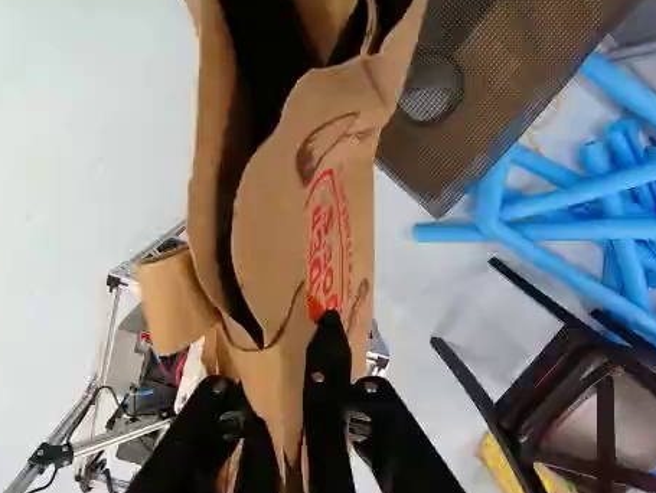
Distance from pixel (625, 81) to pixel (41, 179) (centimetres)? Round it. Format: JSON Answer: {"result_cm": 171}
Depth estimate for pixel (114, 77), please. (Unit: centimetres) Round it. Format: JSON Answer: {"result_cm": 97}
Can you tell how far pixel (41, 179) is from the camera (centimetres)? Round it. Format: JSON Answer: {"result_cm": 106}
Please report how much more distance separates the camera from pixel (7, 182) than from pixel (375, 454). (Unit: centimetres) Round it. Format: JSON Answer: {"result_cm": 93}
